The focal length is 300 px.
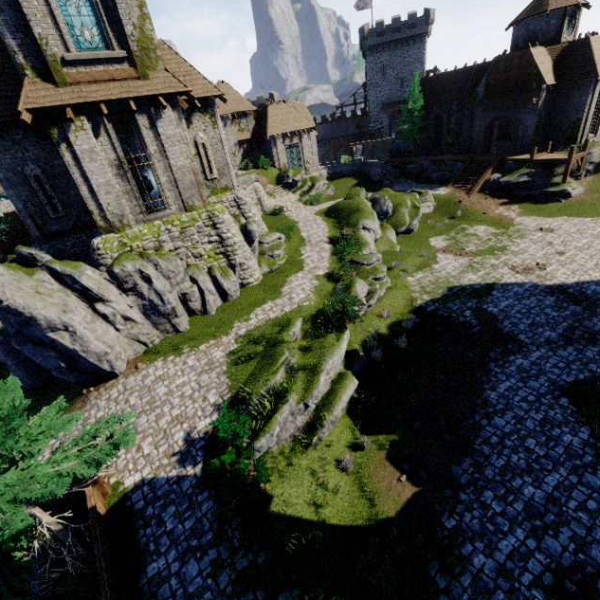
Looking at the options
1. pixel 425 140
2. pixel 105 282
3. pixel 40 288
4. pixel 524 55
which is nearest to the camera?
pixel 40 288

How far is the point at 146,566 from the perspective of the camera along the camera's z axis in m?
8.85

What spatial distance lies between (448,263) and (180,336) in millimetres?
18892

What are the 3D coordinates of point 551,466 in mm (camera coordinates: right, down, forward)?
(8271, 5484, 9982)

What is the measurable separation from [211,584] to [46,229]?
1829cm

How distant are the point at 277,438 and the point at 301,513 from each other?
2.31 meters

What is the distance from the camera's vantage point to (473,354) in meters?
14.8

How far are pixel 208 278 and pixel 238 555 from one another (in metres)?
12.9

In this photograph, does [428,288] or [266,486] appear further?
[428,288]

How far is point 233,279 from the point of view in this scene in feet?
59.5

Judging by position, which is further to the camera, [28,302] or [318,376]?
[28,302]

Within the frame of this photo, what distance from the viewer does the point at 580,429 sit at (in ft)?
35.7

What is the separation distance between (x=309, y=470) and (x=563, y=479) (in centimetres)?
808

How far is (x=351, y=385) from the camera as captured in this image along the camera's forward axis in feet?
42.0

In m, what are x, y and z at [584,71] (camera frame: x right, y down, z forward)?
(26.17, -21.04, 27.81)

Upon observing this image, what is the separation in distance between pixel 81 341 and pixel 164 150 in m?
10.2

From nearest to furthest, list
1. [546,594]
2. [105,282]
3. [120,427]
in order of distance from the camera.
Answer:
[546,594] → [120,427] → [105,282]

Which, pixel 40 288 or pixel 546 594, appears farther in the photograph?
pixel 40 288

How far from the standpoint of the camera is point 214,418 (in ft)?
37.8

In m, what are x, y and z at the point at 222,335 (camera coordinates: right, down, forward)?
(-3.97, 1.78, 15.53)

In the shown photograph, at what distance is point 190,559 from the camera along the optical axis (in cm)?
877

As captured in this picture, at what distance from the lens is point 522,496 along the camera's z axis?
9400 mm

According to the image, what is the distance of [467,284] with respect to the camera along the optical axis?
19463 millimetres
